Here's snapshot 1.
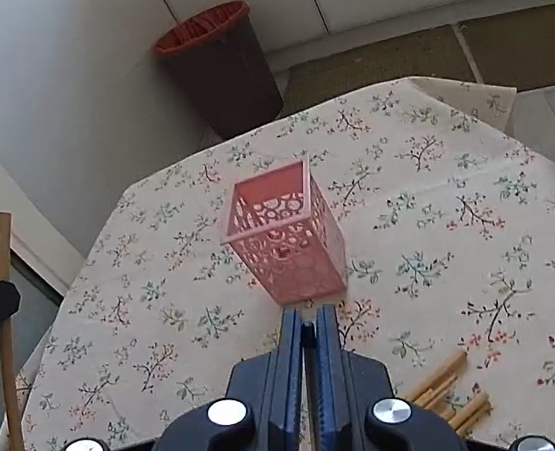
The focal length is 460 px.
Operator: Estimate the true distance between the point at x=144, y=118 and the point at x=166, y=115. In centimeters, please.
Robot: Roughly 9.7cm.
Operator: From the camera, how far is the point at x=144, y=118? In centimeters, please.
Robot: Roughly 104.6cm.
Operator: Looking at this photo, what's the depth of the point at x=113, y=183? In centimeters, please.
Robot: Roughly 92.2cm.
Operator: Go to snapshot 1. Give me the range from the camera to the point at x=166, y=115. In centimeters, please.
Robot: Roughly 113.3cm.
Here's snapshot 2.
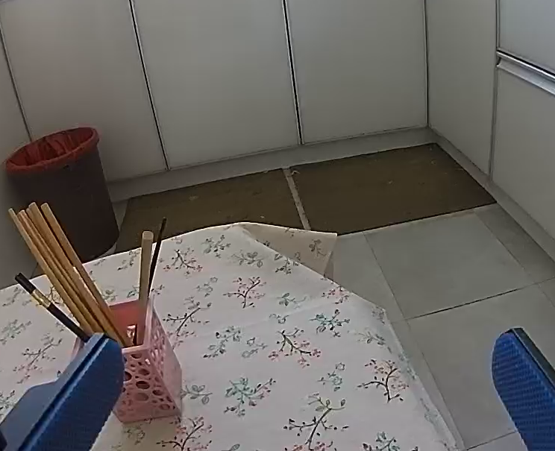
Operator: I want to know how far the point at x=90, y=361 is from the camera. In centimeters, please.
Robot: Roughly 9.8cm.
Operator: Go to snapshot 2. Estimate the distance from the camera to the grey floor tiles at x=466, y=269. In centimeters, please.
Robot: Roughly 91.8cm.
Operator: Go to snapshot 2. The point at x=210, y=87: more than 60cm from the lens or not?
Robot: Yes.
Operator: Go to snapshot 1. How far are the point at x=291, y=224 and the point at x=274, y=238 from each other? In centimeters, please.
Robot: Roughly 2.2cm.
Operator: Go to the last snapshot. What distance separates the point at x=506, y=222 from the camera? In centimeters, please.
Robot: Roughly 102.9cm.
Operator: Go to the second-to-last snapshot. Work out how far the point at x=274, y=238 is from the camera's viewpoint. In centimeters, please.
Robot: Roughly 35.6cm.
